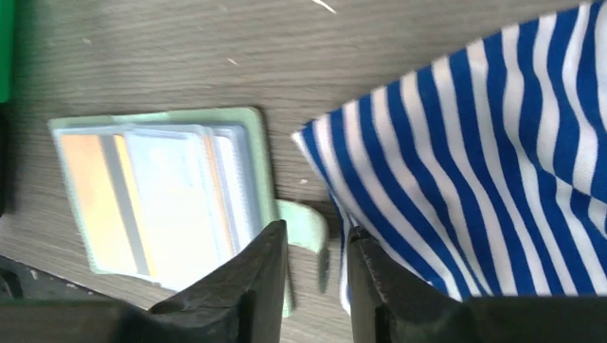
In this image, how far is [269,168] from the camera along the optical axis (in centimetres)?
18.2

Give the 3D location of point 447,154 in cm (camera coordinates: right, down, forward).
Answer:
(4.4, -0.5, 12.2)

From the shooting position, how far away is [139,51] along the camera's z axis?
20.4 centimetres

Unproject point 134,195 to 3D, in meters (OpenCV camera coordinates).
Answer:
(-0.090, 0.013, 0.223)

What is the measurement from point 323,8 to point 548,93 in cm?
8.1

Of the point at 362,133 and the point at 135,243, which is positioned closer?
the point at 362,133

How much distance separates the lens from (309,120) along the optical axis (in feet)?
0.539

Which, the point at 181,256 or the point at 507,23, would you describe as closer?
the point at 507,23

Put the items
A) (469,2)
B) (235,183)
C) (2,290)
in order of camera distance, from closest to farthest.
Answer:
1. (469,2)
2. (235,183)
3. (2,290)

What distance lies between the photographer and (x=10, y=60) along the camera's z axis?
0.857 ft

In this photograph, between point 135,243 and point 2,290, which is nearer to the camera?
point 135,243

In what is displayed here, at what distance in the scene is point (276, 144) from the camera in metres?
0.176

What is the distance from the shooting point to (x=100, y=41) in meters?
0.217

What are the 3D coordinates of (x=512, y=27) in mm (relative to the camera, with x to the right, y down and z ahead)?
(56, -38, 107)

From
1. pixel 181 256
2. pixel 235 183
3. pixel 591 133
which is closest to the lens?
pixel 591 133

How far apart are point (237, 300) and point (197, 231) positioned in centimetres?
12.8

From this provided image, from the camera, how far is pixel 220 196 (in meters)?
0.186

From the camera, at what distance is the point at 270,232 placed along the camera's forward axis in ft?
0.454

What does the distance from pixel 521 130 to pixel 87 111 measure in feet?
0.748

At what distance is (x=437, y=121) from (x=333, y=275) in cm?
9.1

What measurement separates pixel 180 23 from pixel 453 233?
145 mm

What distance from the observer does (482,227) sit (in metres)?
0.125

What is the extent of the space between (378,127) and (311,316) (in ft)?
0.365
